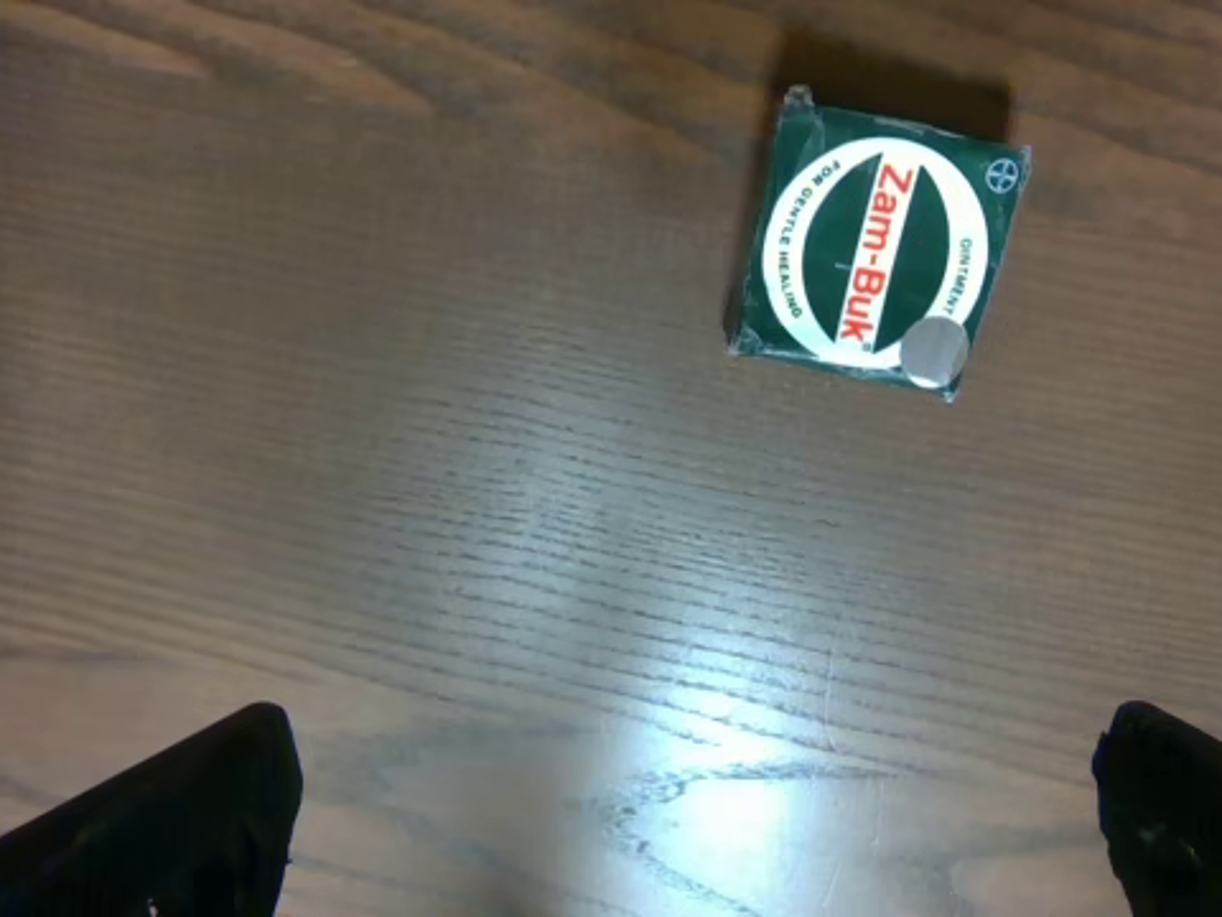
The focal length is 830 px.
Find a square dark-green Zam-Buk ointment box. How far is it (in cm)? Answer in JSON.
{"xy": [889, 207], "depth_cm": 19.9}
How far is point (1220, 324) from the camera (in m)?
0.23
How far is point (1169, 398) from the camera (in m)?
0.24
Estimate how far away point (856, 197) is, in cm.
19.9
